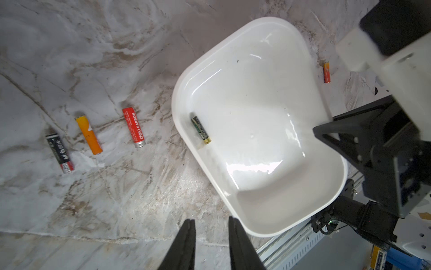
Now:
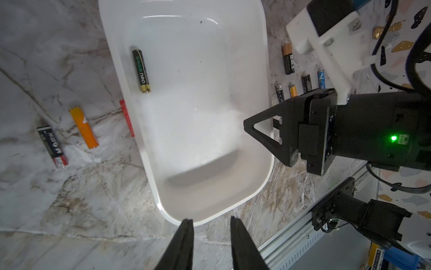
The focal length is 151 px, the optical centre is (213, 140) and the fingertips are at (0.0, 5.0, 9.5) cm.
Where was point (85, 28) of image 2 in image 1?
[91, 43]
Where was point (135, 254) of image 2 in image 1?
[137, 255]
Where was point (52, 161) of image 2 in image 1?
[59, 167]
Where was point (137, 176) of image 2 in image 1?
[139, 180]
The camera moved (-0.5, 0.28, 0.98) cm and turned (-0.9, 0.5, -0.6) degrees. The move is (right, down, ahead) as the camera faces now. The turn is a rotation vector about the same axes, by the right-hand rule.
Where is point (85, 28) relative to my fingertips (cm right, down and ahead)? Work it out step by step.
In image 1: (91, 43)
Lens distortion: small, but non-square pixels can throw off triangulation
Depth by eye ≈ 15.9 cm
Right of the camera ≈ -13.4 cm
Down from the camera ≈ -11.0 cm
From the fingertips = (right, down, depth) - fingertips = (-13.4, -11.0, 15.9) - (0.0, 5.0, 9.5) = (-13.4, -16.0, 6.4) cm
If I closed now, would that point be between the fingertips? no
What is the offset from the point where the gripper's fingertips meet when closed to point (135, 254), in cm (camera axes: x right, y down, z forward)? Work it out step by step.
In image 1: (137, 255)
Lens distortion: small
Without the rotation = (137, 255) rotated by (0.9, -0.5, 0.6) degrees = (135, 251)
Disparity in y = 251 - 254 = -3 px, too small to triangulate
Depth by eye ≈ 21.8 cm
Right of the camera ≈ -11.2 cm
Down from the camera ≈ 15.3 cm
From the fingertips = (right, down, depth) - fingertips = (-11.2, 15.3, 21.8) - (0.0, 5.0, 9.5) = (-11.2, 10.3, 12.3) cm
If I closed now, would that point be between the fingertips? no
